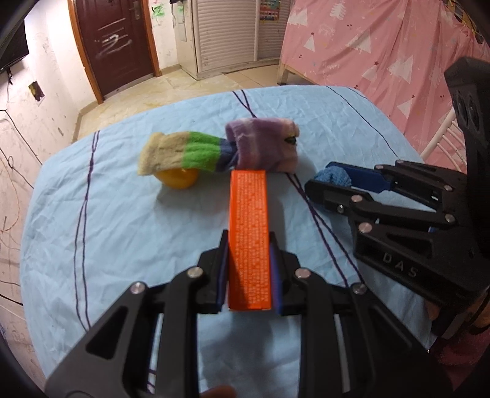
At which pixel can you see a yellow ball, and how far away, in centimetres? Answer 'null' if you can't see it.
x=179, y=179, 13 cm
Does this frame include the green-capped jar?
no
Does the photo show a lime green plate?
no
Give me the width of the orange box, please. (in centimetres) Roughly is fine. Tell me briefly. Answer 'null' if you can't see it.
About 2 cm, judging by the image.
